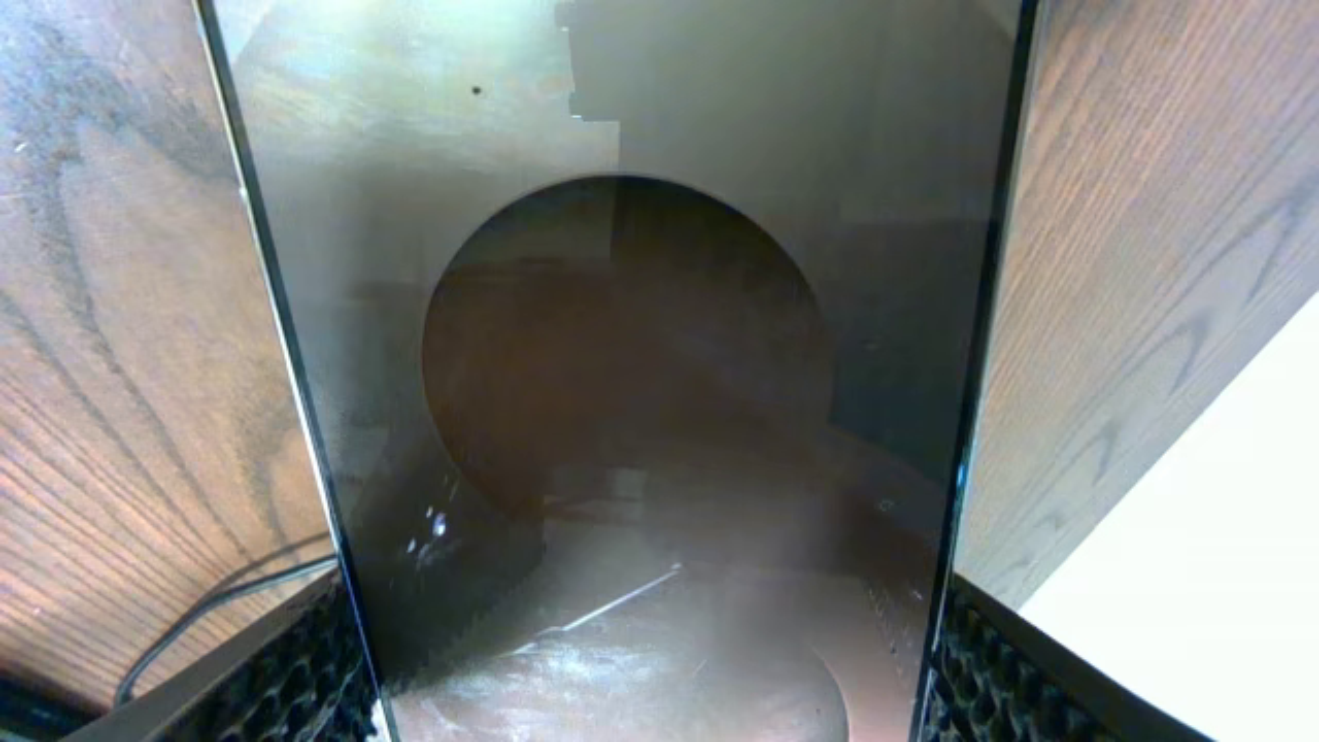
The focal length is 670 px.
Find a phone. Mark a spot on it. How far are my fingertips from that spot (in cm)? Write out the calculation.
Where the fingertips would meet: pixel (658, 608), depth ≈ 9.5 cm
Phone: pixel (629, 213), depth ≈ 7.1 cm
Forward = object depth − fingertip depth = 7.1 − 9.5 = -2.4 cm
Right of the fingertips ≈ -0.3 cm
Down from the fingertips ≈ -5.0 cm
Straight-line distance = √(forward² + right² + down²) = √((-2.4)² + (-0.3)² + (-5.0)²) = 5.6 cm
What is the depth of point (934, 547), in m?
0.083
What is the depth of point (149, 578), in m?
0.277
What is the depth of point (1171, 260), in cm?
34.0
